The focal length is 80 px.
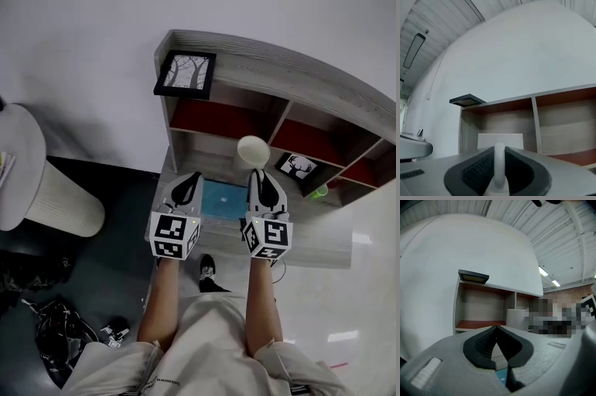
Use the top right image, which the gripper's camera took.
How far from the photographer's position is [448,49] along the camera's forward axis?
4.880ft

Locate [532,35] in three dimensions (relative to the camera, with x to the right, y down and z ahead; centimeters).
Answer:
(24.2, -46.2, 50.5)

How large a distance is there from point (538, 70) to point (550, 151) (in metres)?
0.373

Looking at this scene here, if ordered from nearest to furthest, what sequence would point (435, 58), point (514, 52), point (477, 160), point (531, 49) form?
point (477, 160) → point (531, 49) → point (514, 52) → point (435, 58)

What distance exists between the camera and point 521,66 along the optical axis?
1.473 feet

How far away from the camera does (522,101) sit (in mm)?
262

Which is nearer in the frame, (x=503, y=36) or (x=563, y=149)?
(x=563, y=149)

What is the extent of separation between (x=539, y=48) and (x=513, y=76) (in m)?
0.250

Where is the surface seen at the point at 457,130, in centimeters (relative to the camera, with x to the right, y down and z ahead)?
(-29.2, 22.4, 52.6)

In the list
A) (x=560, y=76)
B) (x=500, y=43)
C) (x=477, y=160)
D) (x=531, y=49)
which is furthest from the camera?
(x=500, y=43)

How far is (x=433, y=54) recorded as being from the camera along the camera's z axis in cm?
179.4

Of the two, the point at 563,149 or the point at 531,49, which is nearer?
the point at 563,149

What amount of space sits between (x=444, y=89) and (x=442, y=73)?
419mm

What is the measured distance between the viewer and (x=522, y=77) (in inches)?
16.56

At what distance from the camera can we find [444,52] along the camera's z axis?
5.038 feet

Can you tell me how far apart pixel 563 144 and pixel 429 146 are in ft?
1.302

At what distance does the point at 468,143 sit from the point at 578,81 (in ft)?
1.892

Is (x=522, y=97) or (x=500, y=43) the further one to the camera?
(x=500, y=43)

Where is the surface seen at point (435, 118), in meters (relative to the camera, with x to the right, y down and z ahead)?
(-0.660, 0.194, 0.750)

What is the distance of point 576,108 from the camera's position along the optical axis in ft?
0.802

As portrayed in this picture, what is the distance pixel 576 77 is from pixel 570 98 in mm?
160

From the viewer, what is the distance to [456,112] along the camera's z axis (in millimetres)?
592

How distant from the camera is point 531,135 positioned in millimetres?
302
